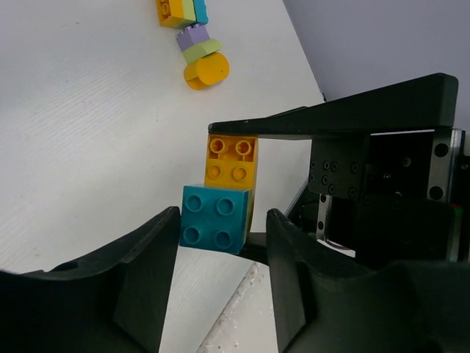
The purple brick is roughly 2.2 cm across.
From one end to the other, the purple brick is roughly 4.2 cm.
From the viewpoint of this photo, the purple brick is 38.3 cm away.
